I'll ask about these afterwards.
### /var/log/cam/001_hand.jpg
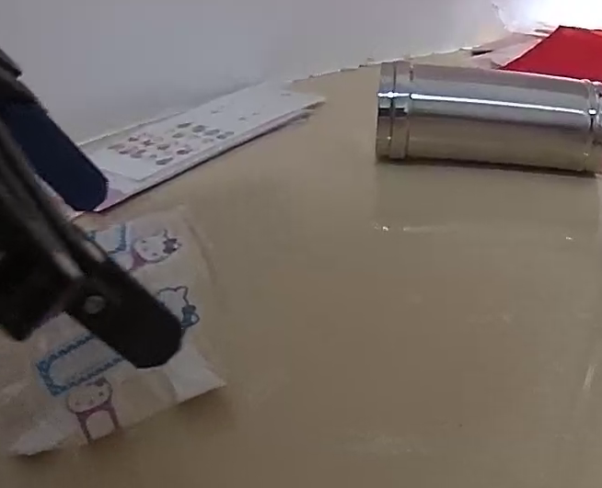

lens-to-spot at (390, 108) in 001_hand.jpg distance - 40.8 cm
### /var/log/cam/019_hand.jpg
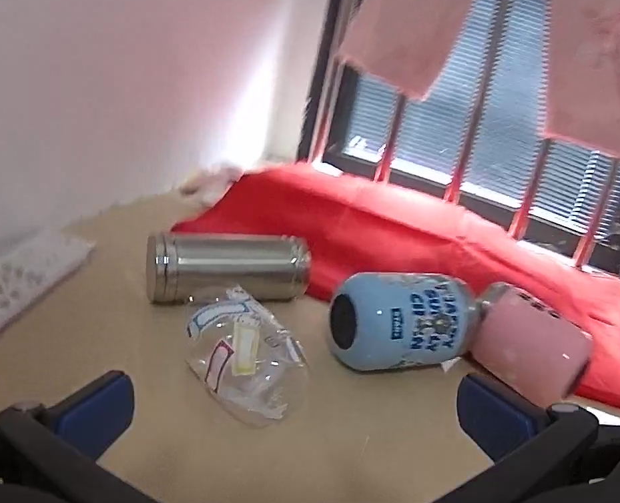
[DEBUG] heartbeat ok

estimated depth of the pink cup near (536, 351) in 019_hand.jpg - 39.2 cm
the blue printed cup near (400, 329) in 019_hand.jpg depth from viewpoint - 37.7 cm
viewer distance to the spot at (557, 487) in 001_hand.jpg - 20.6 cm
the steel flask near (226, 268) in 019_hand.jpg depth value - 44.5 cm
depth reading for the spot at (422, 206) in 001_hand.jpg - 38.4 cm
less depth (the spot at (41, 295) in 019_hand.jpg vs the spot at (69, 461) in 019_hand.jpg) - The spot at (69, 461) in 019_hand.jpg
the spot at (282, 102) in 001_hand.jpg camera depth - 54.1 cm
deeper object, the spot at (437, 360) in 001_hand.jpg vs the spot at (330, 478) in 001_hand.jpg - The spot at (437, 360) in 001_hand.jpg
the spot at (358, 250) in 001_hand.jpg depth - 34.4 cm
